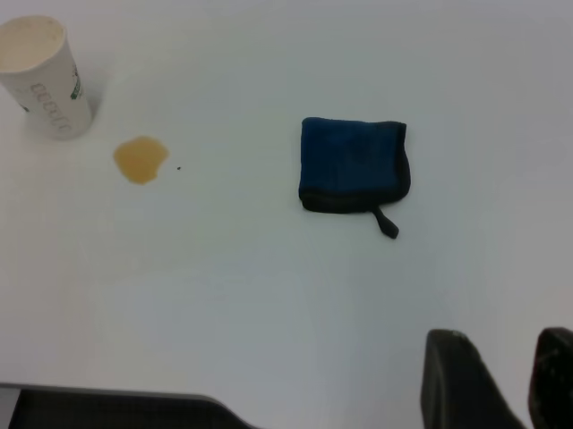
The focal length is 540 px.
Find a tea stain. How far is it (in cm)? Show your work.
Position in the image: (141, 158)
Endpoints: (123, 175), (158, 140)
Size in the image = sqrt((158 - 123)^2 + (175 - 140)^2) = 49 px
Real size: about 5.7 cm
Distance = focal length * real size / size in the image = 540 * 5.7 / 49 = 62.8 cm
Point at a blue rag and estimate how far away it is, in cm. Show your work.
Position in the image: (354, 166)
Endpoints: (300, 174), (410, 181)
Size in the image = sqrt((410 - 300)^2 + (181 - 174)^2) = 110 px
Real size: about 11.4 cm
Distance = focal length * real size / size in the image = 540 * 11.4 / 110 = 56.0 cm
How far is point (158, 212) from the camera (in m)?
0.574
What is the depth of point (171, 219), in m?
0.569
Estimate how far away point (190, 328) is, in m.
0.503
